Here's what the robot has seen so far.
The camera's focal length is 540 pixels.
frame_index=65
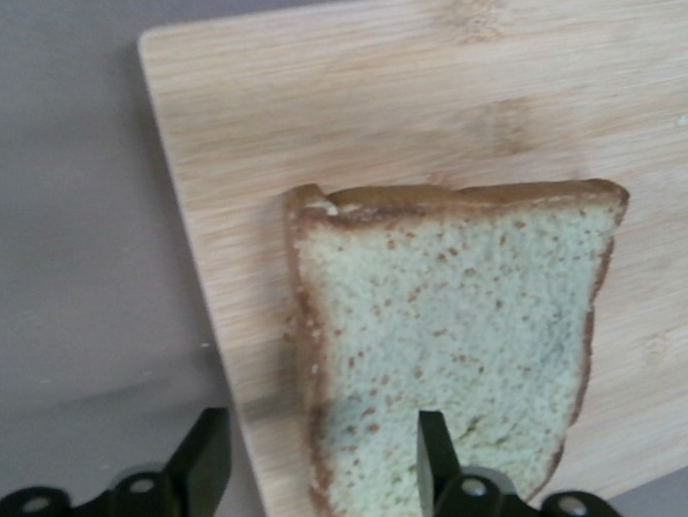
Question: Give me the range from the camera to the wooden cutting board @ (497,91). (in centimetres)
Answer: 17.2

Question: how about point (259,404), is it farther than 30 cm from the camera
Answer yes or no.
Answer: No.

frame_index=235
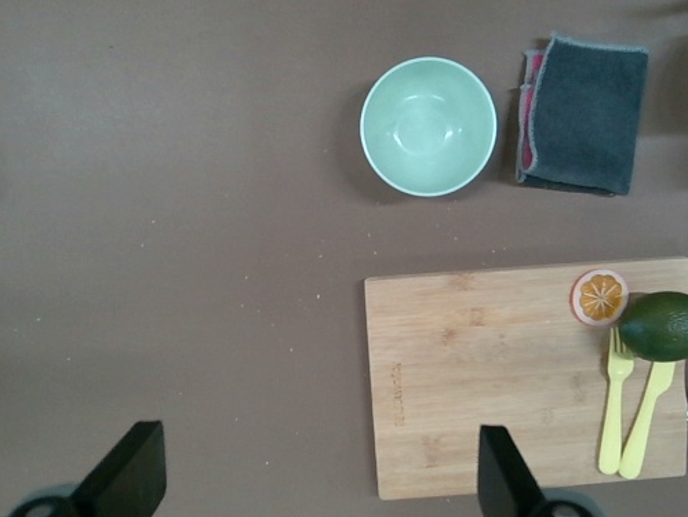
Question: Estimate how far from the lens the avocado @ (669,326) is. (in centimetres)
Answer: 47.0

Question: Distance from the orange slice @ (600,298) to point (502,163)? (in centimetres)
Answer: 16.7

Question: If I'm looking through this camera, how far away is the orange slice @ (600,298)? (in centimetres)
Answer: 52.4

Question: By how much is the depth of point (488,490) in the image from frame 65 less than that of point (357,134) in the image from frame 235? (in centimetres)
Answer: 40.4

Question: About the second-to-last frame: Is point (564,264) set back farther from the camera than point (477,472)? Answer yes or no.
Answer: Yes.

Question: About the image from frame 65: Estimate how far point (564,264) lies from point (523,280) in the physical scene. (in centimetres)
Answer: 1.6

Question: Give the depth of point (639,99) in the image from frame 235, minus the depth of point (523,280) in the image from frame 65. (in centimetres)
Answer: 31.3

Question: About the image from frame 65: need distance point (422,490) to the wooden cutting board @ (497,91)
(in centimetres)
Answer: 12.4

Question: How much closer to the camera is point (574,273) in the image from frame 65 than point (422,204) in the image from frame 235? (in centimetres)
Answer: 34.5

